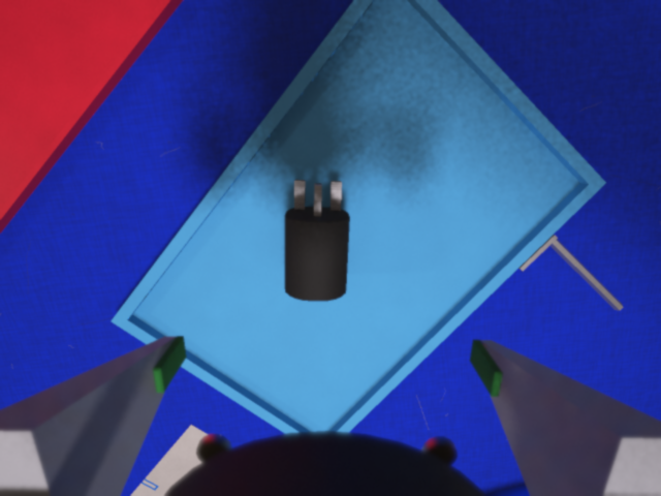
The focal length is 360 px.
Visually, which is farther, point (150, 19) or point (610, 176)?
point (610, 176)

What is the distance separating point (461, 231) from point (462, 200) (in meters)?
0.021

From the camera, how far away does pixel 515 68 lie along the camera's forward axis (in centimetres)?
22.0

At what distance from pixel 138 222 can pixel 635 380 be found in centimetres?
38.9

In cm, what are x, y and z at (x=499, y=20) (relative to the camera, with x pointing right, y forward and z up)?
(9.8, 21.2, 13.2)

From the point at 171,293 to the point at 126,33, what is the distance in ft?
0.521

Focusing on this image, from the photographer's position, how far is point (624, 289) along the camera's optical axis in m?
0.265

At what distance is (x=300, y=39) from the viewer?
21.1 centimetres

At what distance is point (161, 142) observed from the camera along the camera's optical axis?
0.738 ft

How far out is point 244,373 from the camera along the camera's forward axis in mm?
271

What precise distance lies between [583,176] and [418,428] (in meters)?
0.219

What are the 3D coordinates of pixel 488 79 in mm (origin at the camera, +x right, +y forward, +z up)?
(92, 212, 98)

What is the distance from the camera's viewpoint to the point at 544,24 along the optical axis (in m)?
0.213

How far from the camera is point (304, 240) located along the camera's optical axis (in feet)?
0.650

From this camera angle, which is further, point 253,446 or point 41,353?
point 41,353

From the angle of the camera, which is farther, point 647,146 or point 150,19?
point 647,146

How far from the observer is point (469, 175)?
0.234 metres
